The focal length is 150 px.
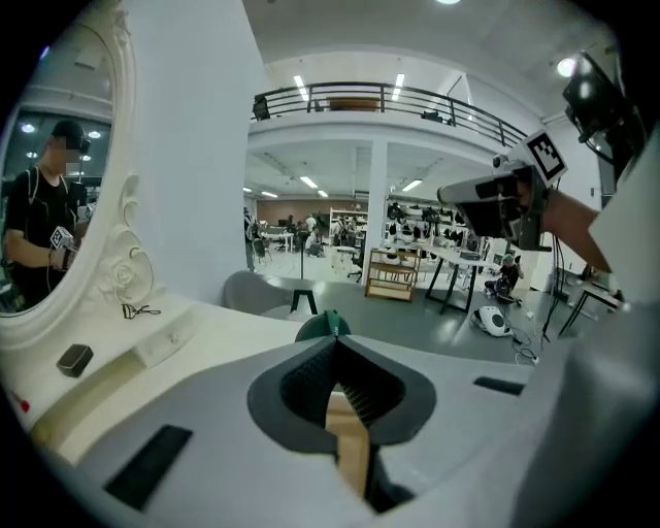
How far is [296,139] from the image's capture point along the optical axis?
214.1 centimetres

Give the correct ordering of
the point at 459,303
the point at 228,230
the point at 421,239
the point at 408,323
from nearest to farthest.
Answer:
the point at 228,230
the point at 408,323
the point at 459,303
the point at 421,239

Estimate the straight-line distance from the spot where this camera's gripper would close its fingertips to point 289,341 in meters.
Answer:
0.305

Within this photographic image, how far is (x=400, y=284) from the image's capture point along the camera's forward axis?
86.64 inches

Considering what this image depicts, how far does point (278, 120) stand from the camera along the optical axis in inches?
77.98

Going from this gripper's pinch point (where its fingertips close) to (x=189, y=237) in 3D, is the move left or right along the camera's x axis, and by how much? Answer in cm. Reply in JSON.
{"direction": "left", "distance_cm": 48.2}

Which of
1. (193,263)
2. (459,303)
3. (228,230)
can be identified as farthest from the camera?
(459,303)

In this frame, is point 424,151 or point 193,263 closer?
point 193,263

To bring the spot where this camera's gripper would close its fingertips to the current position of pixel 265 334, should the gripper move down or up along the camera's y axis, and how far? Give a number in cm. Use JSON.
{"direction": "down", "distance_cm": 14.0}

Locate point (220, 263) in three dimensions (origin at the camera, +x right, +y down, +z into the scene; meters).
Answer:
(-0.471, 0.011, 0.575)

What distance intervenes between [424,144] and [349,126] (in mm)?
1217

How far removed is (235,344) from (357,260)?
132.11 inches

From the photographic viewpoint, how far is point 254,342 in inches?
13.07

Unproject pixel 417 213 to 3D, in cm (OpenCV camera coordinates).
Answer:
(142.4, -78.6, 234.5)

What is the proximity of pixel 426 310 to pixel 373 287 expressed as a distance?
0.826 metres

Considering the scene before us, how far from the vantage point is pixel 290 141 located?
2.156 m

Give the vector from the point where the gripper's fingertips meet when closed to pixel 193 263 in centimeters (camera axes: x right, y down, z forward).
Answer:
(-48.7, -4.5, 32.4)

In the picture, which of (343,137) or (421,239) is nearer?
(343,137)

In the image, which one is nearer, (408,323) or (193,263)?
(193,263)

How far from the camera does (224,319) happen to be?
39.7 centimetres

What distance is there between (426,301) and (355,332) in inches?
53.31

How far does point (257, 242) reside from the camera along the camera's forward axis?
357.9 centimetres

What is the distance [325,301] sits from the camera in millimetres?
2161

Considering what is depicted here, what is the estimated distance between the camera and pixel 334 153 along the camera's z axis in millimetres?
2816

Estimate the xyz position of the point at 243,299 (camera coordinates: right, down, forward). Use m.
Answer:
(-0.418, 0.184, 0.672)

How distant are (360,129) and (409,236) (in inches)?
75.80

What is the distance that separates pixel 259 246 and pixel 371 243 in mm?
2707
